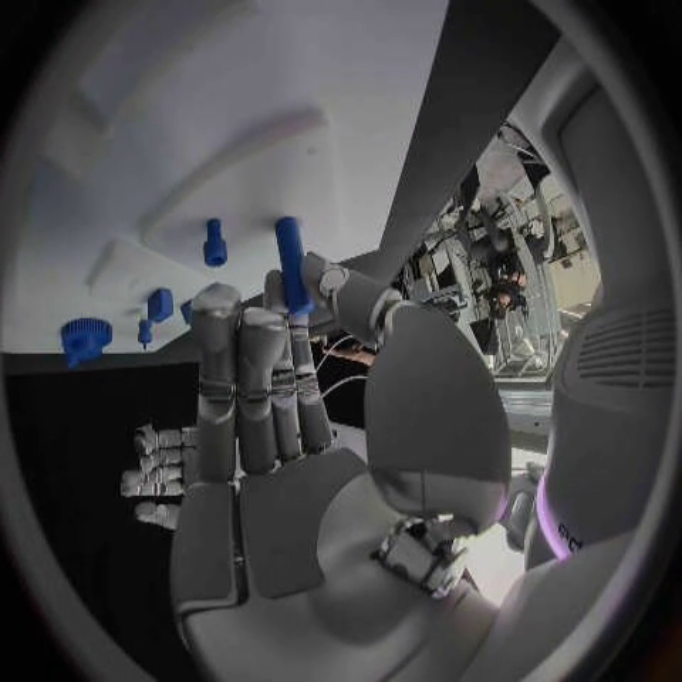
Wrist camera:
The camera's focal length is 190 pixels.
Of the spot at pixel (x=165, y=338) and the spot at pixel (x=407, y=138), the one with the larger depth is the spot at pixel (x=165, y=338).
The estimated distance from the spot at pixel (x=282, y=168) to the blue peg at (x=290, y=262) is 1.8 inches.
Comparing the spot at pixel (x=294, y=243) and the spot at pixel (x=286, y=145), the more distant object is the spot at pixel (x=294, y=243).
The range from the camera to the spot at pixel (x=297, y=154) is 2.9 inches.
